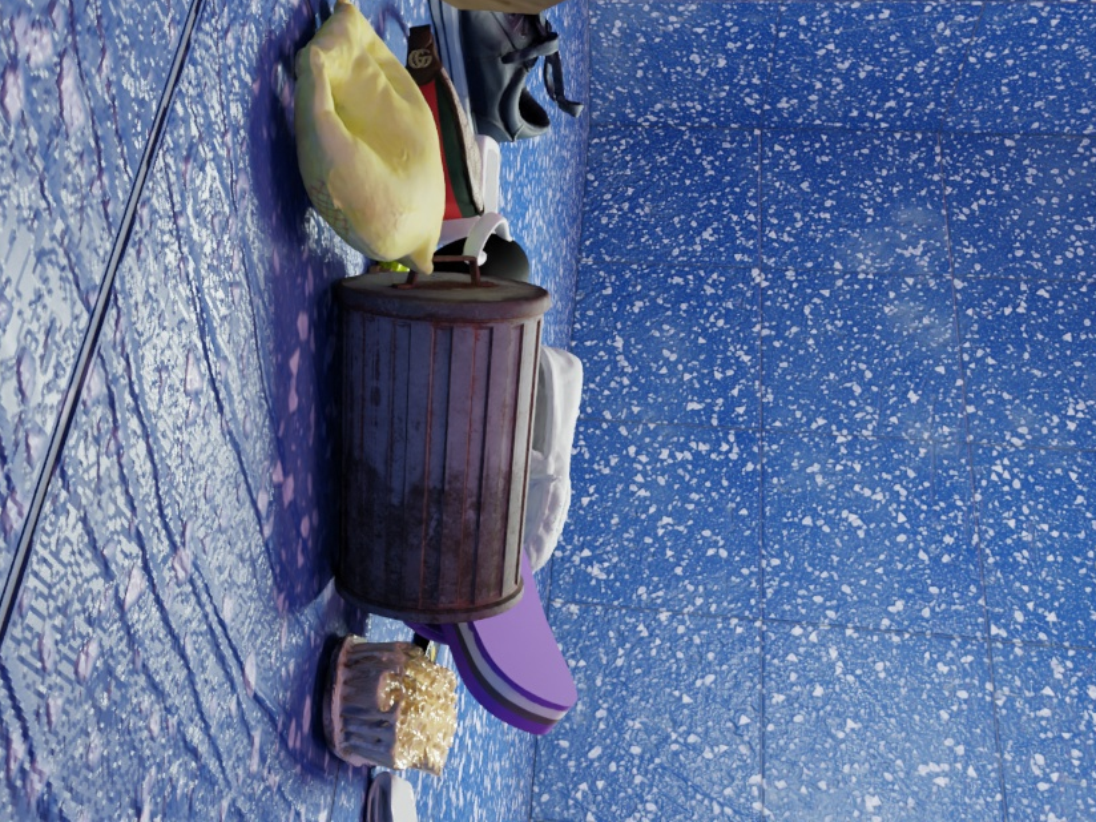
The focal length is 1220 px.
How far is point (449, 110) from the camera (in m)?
0.88
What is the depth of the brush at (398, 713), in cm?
86.9
